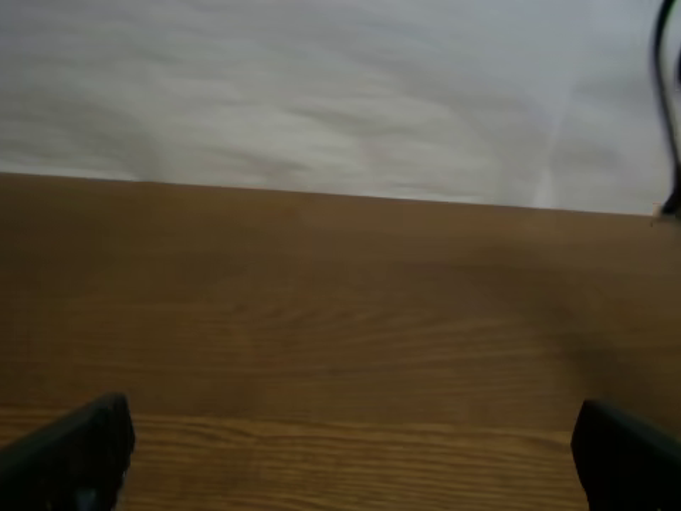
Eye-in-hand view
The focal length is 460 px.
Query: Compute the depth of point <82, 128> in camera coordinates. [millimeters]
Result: 597
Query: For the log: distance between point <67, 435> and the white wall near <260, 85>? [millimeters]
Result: 548
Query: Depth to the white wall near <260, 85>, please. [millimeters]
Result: 570
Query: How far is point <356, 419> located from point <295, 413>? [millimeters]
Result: 41
